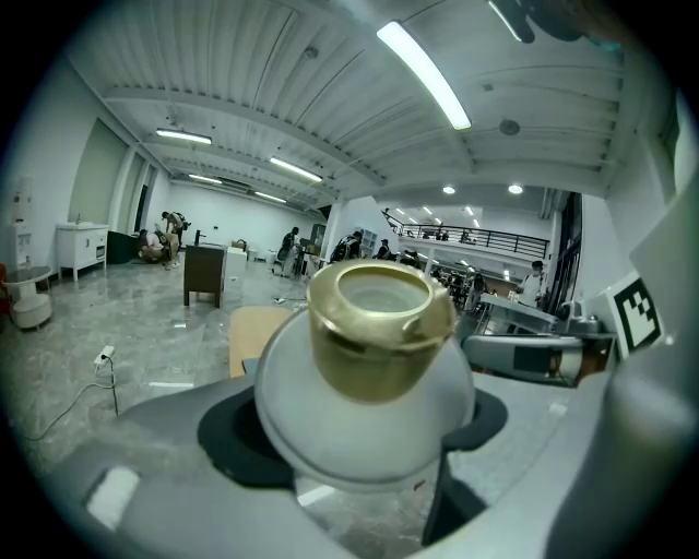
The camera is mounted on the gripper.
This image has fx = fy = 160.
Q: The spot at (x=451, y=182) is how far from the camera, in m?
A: 2.106 meters
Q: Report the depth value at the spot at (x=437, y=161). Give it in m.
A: 1.970 meters
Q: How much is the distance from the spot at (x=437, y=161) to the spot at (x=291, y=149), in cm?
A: 267.8 centimeters
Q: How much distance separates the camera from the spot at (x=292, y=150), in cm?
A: 263.7 centimeters
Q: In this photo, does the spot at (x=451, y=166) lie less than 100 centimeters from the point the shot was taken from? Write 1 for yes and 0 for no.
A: 0
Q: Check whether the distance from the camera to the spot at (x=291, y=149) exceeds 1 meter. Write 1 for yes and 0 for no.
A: 1
